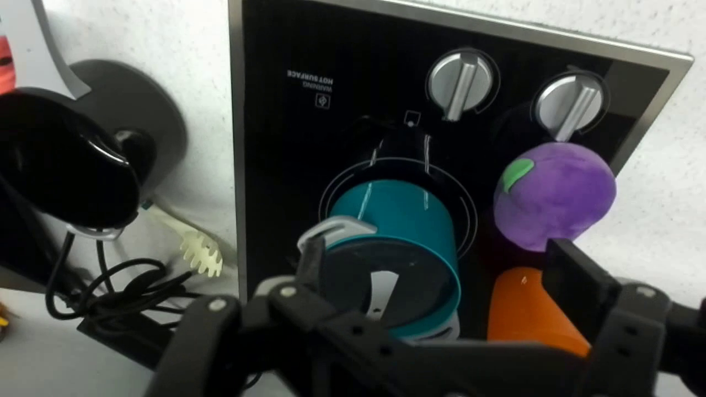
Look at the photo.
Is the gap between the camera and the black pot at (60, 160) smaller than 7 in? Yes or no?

No

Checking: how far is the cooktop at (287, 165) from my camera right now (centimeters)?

Approximately 34.8 cm

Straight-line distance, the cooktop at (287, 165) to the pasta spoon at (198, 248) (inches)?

Approximately 5.7 in

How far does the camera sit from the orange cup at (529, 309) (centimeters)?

Approximately 33.1 cm

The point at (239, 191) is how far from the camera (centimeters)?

Approximately 37.4 cm

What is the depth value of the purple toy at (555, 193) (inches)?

Approximately 10.1 in

